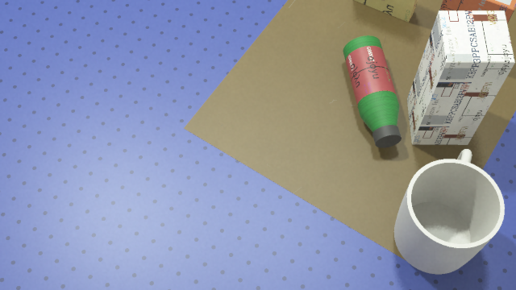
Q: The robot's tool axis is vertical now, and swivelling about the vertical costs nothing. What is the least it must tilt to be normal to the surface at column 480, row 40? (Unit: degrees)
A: About 0°
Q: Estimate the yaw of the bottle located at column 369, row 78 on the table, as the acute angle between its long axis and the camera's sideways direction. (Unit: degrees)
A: About 81°
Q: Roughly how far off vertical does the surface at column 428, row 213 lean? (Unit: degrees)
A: About 90°
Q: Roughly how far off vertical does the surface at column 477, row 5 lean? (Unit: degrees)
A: About 0°
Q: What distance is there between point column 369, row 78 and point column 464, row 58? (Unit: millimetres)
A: About 153 mm
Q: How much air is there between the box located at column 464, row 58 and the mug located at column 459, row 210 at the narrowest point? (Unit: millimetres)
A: About 38 mm
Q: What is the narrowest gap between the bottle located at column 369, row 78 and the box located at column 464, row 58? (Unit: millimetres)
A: About 16 mm
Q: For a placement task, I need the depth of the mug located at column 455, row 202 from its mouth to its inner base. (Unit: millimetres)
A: About 92 mm
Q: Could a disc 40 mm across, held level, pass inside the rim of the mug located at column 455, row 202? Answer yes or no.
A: Yes
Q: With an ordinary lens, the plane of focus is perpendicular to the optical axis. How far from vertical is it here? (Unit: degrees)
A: About 62°
